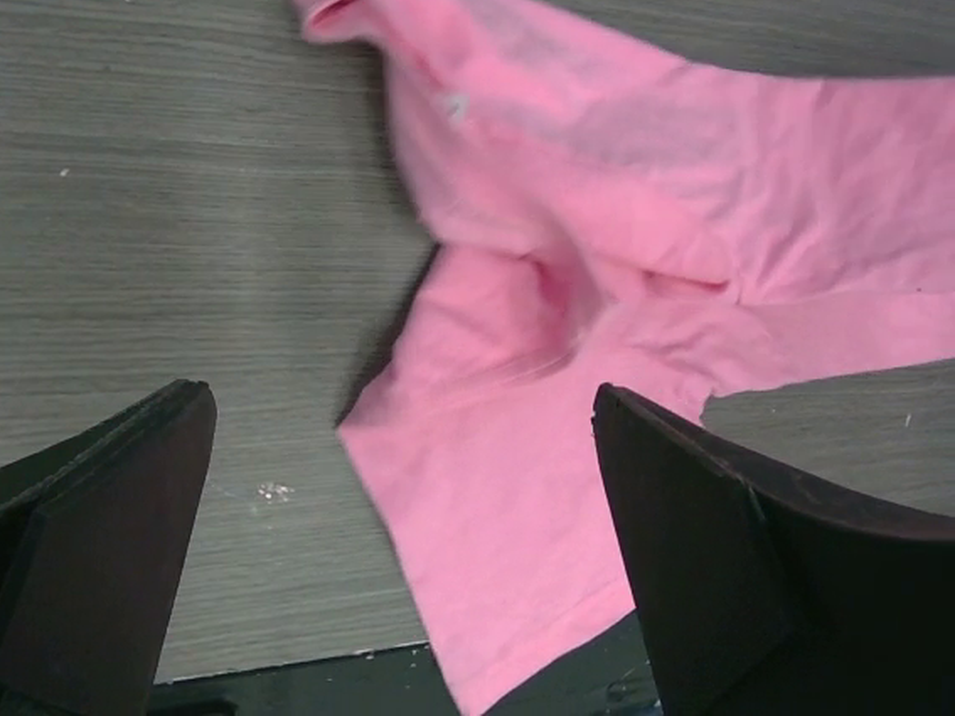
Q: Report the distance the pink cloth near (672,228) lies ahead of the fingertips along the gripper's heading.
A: Approximately 16.0 cm.
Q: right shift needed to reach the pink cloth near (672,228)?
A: Yes
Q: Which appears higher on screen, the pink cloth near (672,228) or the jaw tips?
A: The pink cloth near (672,228).
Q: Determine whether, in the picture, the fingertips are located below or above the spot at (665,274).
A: Below.
